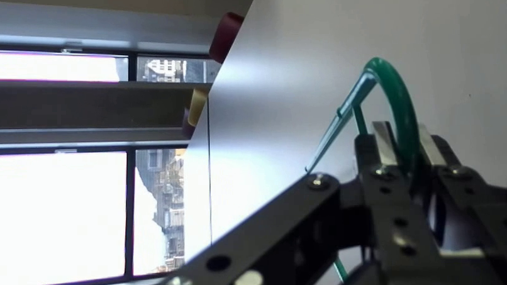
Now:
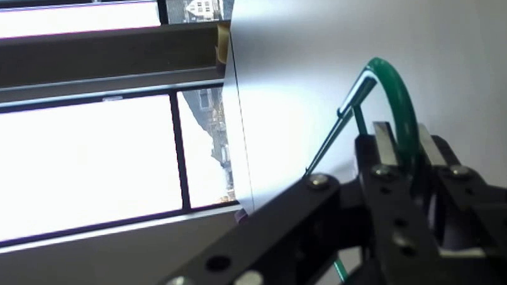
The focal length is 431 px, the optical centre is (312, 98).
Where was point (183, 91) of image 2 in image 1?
[142, 149]
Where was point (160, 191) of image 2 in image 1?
[100, 256]
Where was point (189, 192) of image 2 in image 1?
[133, 257]
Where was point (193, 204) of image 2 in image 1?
[135, 271]
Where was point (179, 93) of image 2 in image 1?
[137, 151]
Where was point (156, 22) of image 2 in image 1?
[124, 78]
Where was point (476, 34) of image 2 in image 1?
[486, 141]
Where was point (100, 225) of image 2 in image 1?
out of view
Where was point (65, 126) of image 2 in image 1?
[8, 176]
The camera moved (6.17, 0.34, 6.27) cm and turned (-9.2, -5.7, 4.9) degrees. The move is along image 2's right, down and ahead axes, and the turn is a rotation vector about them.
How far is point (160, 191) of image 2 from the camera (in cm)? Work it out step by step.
Match in image 1: (100, 256)
Lens distortion: small
Without the rotation = (100, 256) rotated by (9.2, 5.7, -4.9) degrees = (169, 191)
Parallax in x = 169 - 160 = 9 px, too small to triangulate
Estimated depth: about 346.2 cm
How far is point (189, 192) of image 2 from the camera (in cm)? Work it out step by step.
Match in image 1: (133, 257)
Lens distortion: small
Without the rotation = (133, 257) rotated by (9.2, 5.7, -4.9) degrees = (198, 190)
Parallax in x = 198 - 189 = 9 px, too small to triangulate
Estimated depth: about 351.8 cm
